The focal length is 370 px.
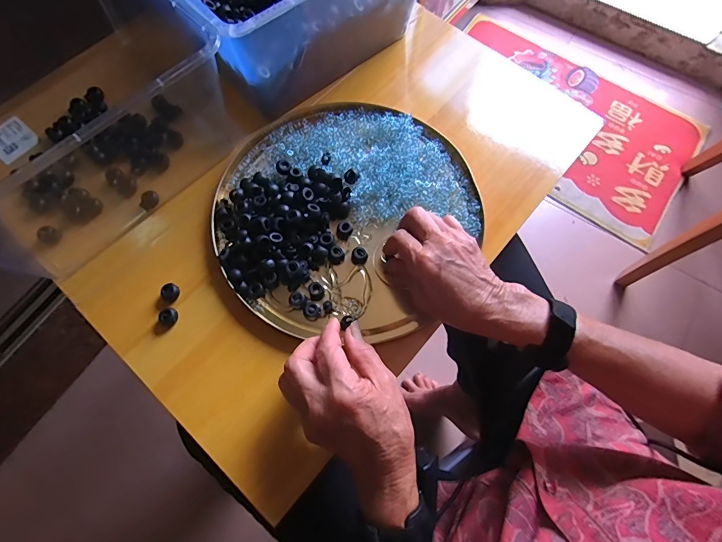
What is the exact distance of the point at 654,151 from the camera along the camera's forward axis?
3.581ft

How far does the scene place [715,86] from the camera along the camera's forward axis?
1.163 meters

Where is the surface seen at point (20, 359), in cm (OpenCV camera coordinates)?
(-80.6, 21.0, 88.4)

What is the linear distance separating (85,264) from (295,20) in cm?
34.8

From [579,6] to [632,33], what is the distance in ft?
0.614

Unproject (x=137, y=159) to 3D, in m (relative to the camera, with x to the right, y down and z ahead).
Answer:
(-0.262, -0.131, 0.440)

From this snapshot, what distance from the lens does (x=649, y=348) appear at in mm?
314

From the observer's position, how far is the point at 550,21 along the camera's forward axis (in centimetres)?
127.6

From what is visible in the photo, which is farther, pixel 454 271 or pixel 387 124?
pixel 387 124

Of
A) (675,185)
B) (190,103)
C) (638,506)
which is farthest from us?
(675,185)

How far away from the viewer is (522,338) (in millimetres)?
321

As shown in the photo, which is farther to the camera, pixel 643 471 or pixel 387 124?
pixel 387 124

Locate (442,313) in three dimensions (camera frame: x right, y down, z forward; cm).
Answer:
(7.6, 3.9, 34.8)

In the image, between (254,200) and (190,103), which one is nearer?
(254,200)

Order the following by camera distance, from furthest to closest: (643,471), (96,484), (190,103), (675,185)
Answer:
1. (675,185)
2. (96,484)
3. (190,103)
4. (643,471)

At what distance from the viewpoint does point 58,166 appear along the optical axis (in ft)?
1.421

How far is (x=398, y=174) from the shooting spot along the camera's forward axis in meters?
0.433

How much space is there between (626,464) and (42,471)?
1.126 meters

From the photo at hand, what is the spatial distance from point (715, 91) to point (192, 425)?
5.451ft

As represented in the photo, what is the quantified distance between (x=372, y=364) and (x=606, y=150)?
113.2 cm

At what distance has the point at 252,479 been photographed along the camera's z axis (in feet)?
1.117

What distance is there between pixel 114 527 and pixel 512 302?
1.193 meters

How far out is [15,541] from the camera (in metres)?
0.840
